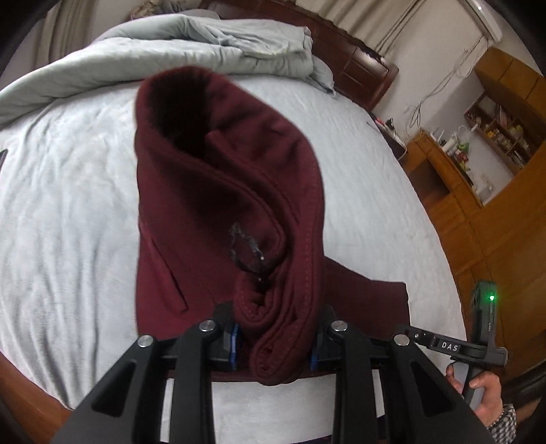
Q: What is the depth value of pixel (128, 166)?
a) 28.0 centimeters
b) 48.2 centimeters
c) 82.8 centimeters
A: a
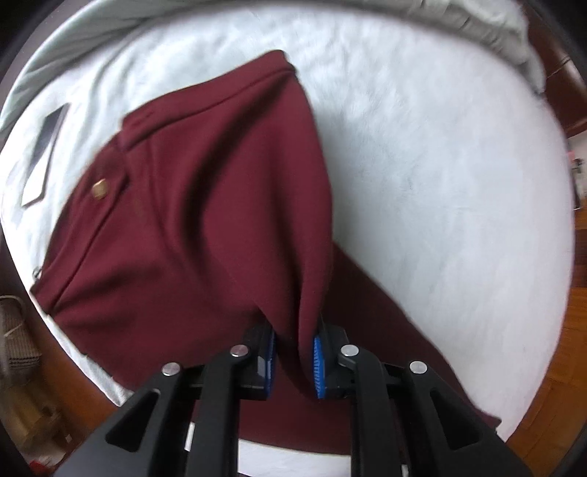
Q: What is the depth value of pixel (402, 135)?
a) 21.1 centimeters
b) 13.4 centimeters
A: a
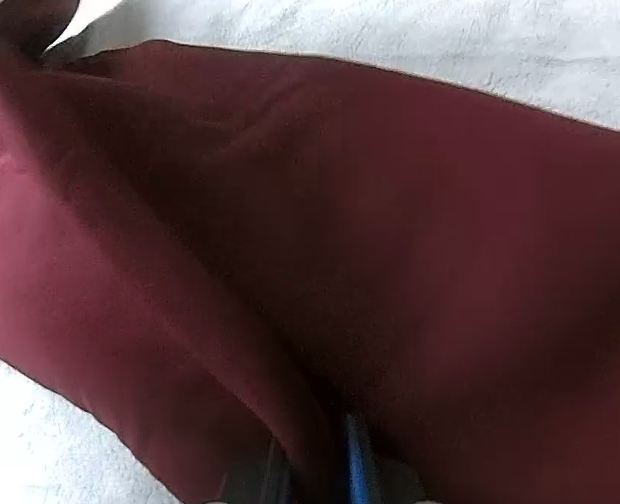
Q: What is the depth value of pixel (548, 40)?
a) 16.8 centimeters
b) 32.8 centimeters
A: a
